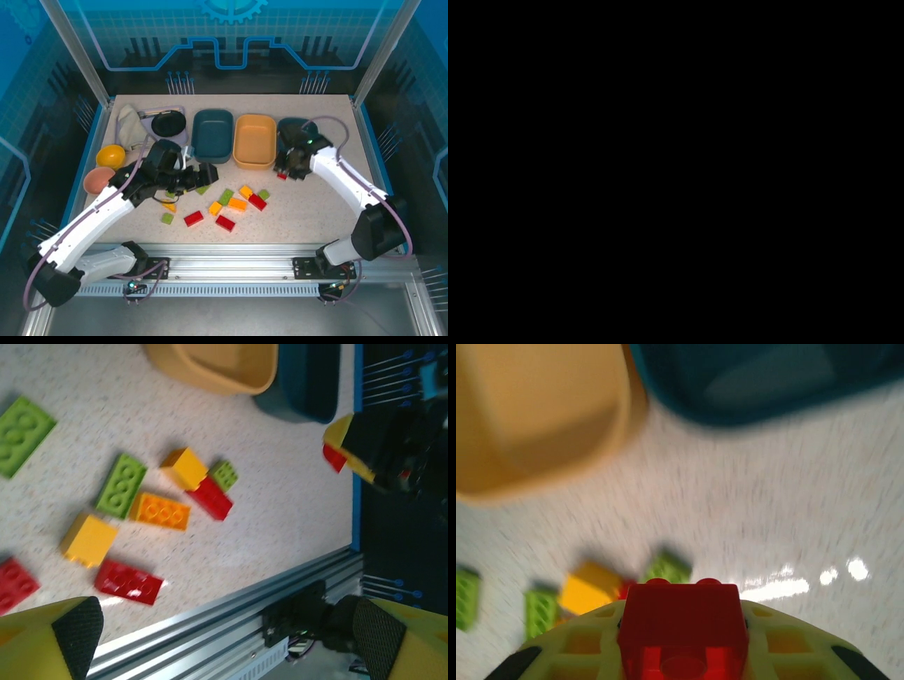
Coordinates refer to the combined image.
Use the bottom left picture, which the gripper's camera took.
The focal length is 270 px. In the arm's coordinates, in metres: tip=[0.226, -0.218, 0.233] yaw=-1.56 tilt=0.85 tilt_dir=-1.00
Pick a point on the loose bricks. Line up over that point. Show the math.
Loose bricks: at (161, 513)
Going straight down, the gripper lands at: (73, 541)
Error right in the image ~ 0.092 m
Error up in the image ~ 0.020 m
Image right, in the arm's axes = (cos(yaw), sin(yaw)) = (cos(-1.56), sin(-1.56)) = (0.011, -1.000)
Image up, in the arm's axes = (-sin(yaw), cos(yaw)) = (1.000, 0.011)
Move = error right * image right + error up * image up = 0.092 * (0.011, -1.000) + 0.020 * (1.000, 0.011) = (0.021, -0.092) m
Target = tip + move = (0.226, -0.218) + (0.021, -0.092) = (0.247, -0.310) m
Length of the move = sqrt(0.021**2 + (-0.092)**2) = 0.094 m
Already lined up (within 0.02 m)? 0.094 >= 0.02, so no
